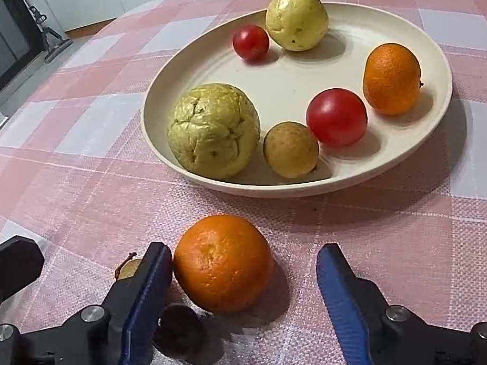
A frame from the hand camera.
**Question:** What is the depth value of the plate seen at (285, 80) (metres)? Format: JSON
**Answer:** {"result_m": 0.215}

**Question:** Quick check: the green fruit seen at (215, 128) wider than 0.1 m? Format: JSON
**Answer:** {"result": false}

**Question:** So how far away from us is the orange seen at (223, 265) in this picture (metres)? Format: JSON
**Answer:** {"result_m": 0.111}

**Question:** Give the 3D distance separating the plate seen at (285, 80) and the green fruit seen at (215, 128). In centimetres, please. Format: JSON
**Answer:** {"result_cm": 9.9}

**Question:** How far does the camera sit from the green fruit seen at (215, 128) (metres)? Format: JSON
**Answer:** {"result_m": 0.138}

